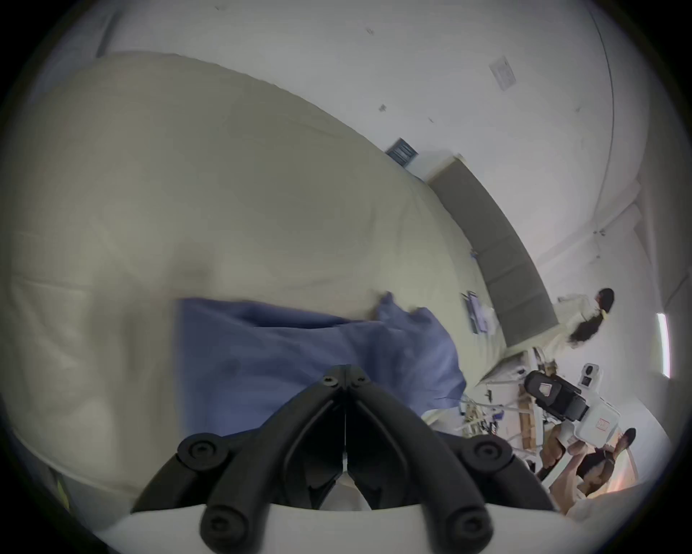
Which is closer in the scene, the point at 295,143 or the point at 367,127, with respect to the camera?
the point at 295,143

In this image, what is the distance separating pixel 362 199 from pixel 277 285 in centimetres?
29.4

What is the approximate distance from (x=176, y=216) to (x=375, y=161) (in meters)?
0.669

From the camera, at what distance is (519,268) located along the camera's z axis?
806 mm

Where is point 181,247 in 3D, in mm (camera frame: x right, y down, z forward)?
(-160, -29, 156)

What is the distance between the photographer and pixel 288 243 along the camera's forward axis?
0.795 feet

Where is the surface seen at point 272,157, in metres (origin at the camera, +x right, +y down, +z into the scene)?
(-0.129, -0.211, 0.303)

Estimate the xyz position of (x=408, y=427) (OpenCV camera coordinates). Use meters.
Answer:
(0.022, 0.052, 0.057)

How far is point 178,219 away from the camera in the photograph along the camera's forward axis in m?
0.163

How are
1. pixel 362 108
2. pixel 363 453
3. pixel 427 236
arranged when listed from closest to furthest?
pixel 363 453 < pixel 427 236 < pixel 362 108

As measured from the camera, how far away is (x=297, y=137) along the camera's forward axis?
0.396 m

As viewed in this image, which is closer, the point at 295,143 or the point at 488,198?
the point at 295,143

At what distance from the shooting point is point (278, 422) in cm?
6.0

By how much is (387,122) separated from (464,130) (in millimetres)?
510

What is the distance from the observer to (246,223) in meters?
0.217

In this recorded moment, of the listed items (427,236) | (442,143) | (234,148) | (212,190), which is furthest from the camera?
(442,143)

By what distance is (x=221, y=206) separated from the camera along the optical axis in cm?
20.3

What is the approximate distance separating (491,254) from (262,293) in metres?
1.165

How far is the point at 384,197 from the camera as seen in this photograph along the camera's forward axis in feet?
1.649

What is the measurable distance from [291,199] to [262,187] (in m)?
0.046

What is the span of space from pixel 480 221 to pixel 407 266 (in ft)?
3.208

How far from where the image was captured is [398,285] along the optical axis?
1.135ft
